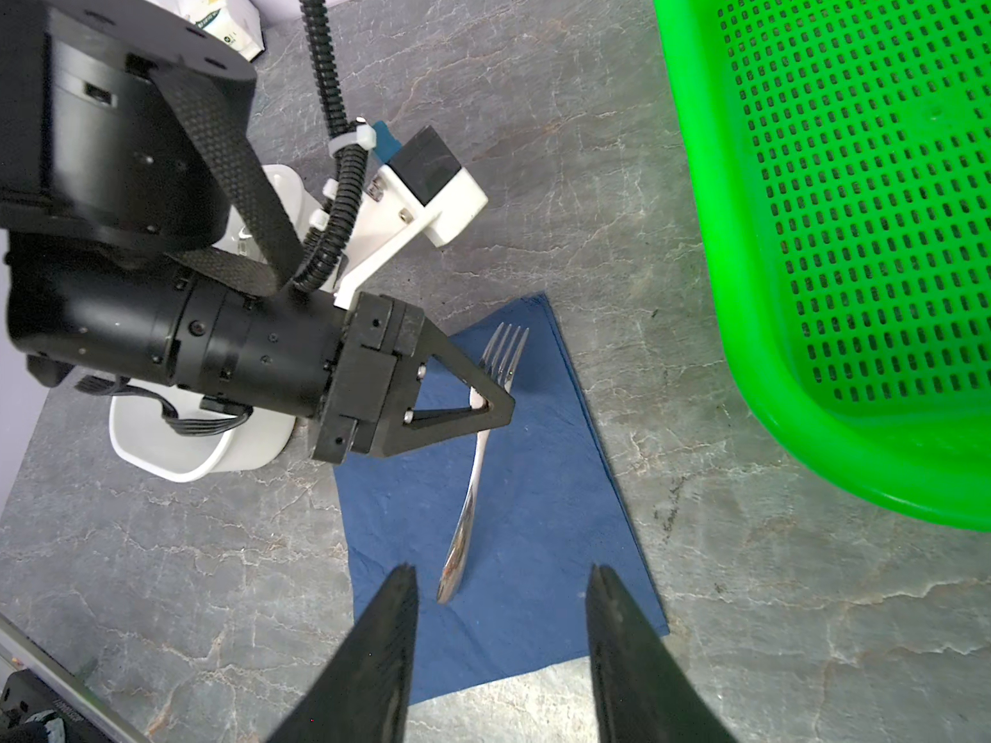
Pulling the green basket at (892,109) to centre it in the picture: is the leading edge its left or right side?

left

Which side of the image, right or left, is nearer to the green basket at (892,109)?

right

